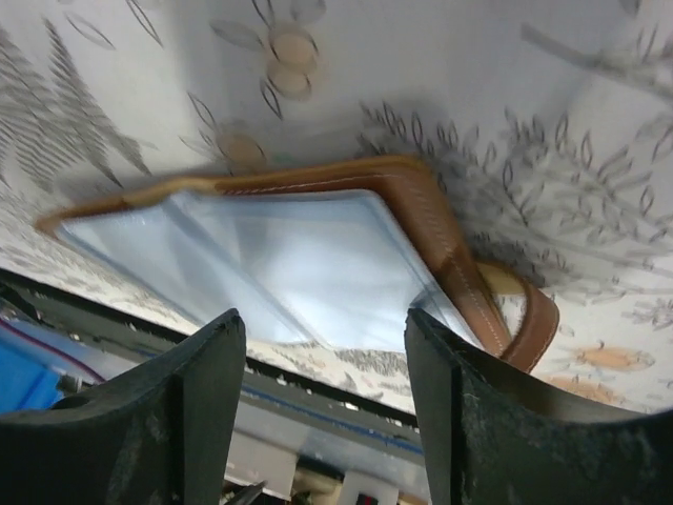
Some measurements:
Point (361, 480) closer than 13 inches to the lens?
no
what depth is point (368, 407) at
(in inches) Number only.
12
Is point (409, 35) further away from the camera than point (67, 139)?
no
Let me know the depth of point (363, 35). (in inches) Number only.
3
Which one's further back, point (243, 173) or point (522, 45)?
point (243, 173)
